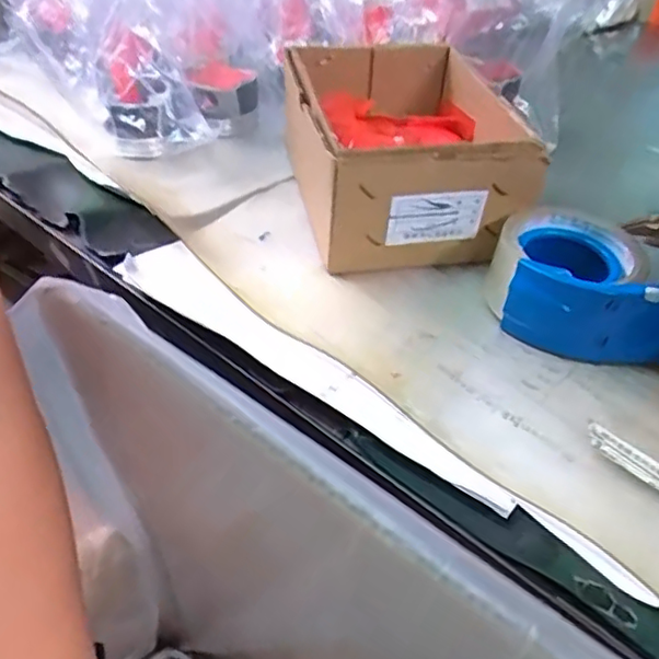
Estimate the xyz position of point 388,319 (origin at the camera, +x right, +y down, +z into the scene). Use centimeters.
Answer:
(3.9, -0.7, 42.2)

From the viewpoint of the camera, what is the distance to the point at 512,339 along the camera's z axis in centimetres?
42.4

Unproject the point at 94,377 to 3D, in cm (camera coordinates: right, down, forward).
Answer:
(-9.5, 1.9, 25.9)

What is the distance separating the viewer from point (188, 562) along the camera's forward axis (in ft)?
1.020

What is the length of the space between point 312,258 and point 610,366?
0.218 meters

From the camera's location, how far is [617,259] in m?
0.429

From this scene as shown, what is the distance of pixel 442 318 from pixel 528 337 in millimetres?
57

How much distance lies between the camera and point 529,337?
42.3 cm

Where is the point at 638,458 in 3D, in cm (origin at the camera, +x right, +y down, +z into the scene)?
(16.9, 7.0, 35.0)

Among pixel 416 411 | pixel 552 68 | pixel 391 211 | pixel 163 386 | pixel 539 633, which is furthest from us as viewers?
pixel 552 68

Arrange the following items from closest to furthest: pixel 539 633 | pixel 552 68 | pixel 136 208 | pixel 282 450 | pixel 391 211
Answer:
pixel 539 633
pixel 282 450
pixel 391 211
pixel 136 208
pixel 552 68

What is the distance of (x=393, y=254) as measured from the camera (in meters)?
0.461

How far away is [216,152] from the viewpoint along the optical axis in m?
0.578

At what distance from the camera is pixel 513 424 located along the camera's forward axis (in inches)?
14.79

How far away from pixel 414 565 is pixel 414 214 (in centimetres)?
30.4

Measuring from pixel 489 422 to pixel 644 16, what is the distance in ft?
2.798

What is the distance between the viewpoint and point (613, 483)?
1.131 feet

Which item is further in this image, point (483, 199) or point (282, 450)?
point (483, 199)

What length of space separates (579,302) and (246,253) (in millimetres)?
236

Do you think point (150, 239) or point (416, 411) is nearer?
point (416, 411)

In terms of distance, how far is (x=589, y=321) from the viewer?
0.393m

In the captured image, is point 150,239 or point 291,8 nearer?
point 150,239

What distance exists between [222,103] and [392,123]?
0.582 ft
